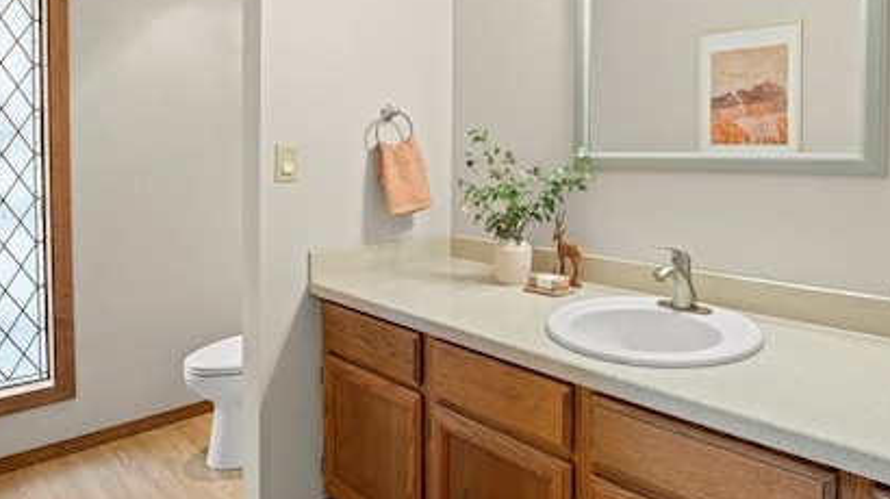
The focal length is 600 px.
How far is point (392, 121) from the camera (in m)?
2.16
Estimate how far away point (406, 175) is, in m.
2.10
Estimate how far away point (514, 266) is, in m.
1.87
